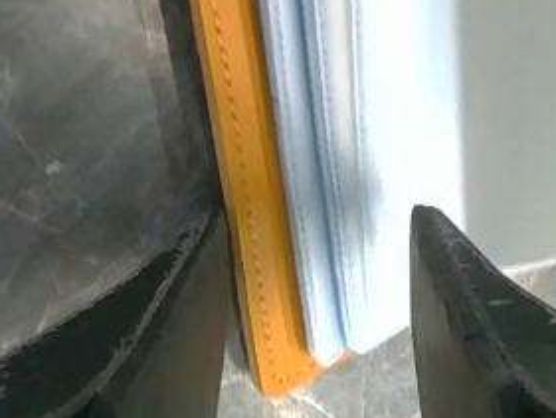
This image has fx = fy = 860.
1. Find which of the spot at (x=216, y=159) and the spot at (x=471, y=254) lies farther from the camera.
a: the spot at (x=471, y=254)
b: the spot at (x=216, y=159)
b: the spot at (x=216, y=159)
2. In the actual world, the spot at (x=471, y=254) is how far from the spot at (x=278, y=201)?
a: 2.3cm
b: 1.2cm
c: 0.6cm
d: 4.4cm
d: 4.4cm
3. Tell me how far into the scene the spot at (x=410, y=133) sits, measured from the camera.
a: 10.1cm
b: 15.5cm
b: 15.5cm
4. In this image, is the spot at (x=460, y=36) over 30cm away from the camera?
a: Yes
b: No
b: No
